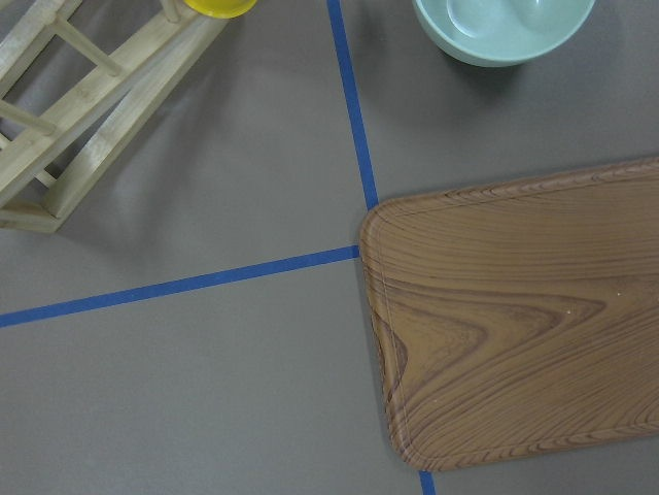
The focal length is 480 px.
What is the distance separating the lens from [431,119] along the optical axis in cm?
38.9

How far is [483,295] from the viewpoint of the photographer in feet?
1.239

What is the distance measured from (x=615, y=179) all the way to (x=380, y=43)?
0.708 ft

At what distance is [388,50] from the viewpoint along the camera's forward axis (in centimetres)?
39.0

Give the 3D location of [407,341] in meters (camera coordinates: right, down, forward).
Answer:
(0.061, 0.072, 0.378)

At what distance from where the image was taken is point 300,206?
1.274 ft

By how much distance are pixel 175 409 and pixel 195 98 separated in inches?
9.94

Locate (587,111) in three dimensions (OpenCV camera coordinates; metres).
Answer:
(0.208, -0.112, 0.387)

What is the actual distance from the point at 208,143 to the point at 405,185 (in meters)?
0.163

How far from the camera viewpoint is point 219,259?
0.388 metres

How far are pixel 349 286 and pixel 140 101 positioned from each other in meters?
0.218

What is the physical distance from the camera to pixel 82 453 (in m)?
0.387

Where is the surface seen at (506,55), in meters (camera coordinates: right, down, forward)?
(0.133, -0.148, 0.363)

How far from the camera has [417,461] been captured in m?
0.380

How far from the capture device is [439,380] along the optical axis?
0.378m

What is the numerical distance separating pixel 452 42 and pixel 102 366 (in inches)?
14.33

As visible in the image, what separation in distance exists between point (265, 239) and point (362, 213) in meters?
0.082

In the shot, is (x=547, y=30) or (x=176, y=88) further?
(x=176, y=88)

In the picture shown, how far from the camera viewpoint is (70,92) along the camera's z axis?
0.312 metres

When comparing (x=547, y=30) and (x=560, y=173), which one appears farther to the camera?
(x=560, y=173)

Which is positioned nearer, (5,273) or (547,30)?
(547,30)
